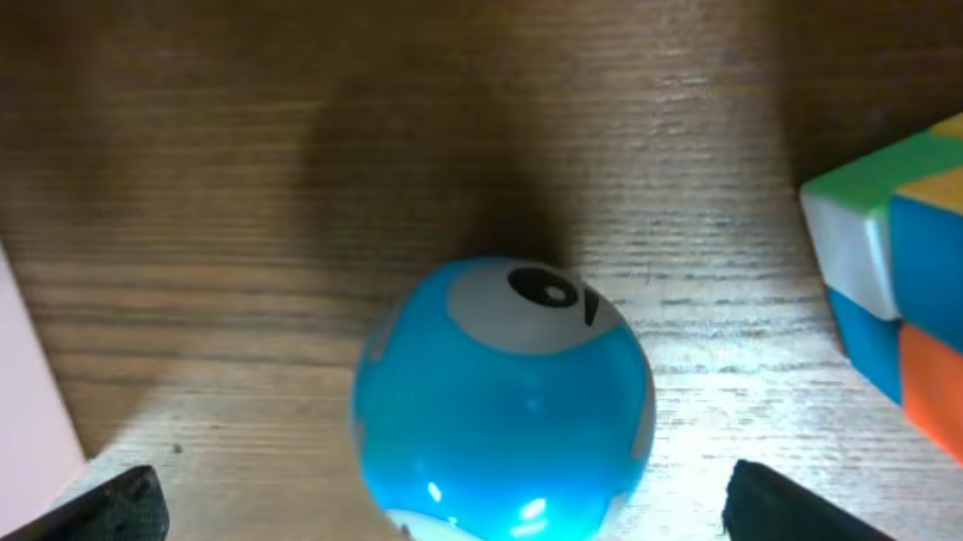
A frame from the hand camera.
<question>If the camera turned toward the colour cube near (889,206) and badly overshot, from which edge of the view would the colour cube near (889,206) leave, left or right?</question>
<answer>left</answer>
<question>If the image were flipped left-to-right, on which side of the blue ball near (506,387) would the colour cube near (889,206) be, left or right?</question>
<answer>left</answer>
